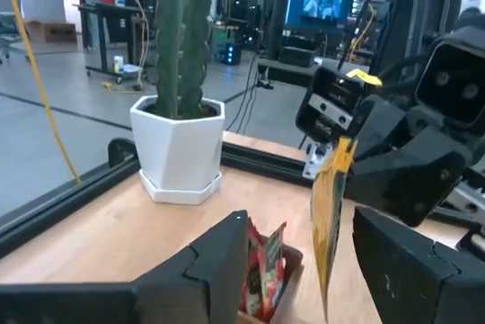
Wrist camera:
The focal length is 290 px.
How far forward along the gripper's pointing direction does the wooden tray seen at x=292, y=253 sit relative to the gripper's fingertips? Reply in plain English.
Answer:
Around 15.2 cm to go.
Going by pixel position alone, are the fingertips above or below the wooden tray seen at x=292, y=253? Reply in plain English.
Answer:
The fingertips appear above the wooden tray seen at x=292, y=253 in the photo.
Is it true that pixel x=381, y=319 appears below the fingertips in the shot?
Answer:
Yes.
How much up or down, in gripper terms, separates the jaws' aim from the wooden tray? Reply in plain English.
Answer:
Go 13.1 cm down.
